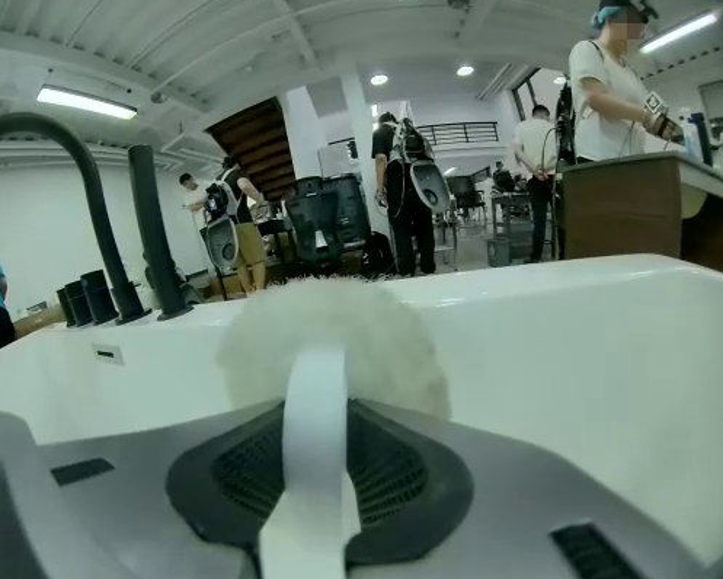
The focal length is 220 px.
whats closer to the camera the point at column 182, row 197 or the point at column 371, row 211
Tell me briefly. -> The point at column 371, row 211 sits closer.
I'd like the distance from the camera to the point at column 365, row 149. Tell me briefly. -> Maybe 7.3 ft.
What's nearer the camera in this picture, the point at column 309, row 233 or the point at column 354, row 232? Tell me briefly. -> The point at column 309, row 233, I think.
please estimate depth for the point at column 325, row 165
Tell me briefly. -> It's about 12.1 ft away.
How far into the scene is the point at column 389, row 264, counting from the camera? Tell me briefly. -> Its depth is about 7.9 ft.
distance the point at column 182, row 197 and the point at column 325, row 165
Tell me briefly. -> Roughly 9.4 ft in a straight line.
